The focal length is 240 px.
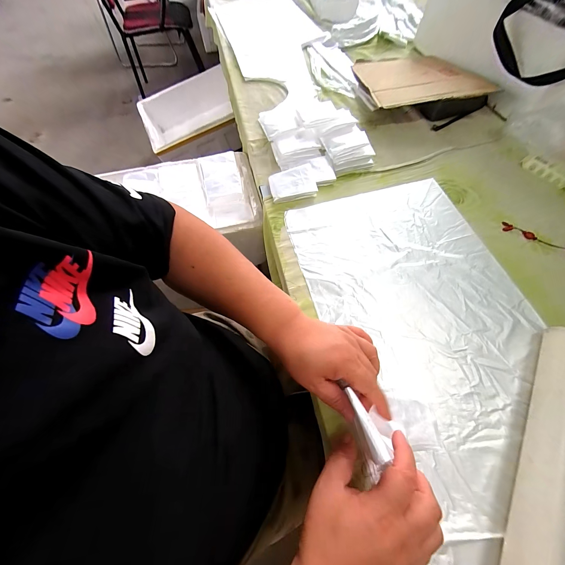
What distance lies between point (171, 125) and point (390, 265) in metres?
1.625

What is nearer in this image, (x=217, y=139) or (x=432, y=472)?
(x=432, y=472)

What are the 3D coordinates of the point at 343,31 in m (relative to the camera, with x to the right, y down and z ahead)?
(0.192, -0.792, 0.765)

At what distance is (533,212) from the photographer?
0.434 meters

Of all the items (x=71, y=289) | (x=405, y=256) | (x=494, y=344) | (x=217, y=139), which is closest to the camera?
(x=71, y=289)

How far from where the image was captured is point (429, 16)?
669 millimetres

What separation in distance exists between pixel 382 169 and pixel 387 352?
37.3 cm

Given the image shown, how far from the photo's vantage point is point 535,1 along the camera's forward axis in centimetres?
45.2

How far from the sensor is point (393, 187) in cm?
47.7

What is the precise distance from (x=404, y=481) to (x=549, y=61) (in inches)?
29.10

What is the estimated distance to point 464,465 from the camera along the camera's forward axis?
277 millimetres

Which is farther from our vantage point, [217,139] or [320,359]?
[217,139]

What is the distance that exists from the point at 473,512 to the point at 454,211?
1.429 feet

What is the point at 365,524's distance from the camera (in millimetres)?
200

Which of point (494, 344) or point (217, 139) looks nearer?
point (494, 344)

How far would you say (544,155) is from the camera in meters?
0.454

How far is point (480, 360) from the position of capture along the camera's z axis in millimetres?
326

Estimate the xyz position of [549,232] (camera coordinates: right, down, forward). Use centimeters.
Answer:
(45.5, -8.5, 41.3)

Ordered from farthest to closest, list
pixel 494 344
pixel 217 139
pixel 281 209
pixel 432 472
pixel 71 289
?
pixel 217 139
pixel 281 209
pixel 494 344
pixel 432 472
pixel 71 289

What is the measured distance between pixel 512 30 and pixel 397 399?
2.451 feet

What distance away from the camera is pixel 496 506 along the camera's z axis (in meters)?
0.257

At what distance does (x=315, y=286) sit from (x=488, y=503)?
313 millimetres

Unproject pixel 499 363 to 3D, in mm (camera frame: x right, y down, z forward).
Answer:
(289, 107, 323)
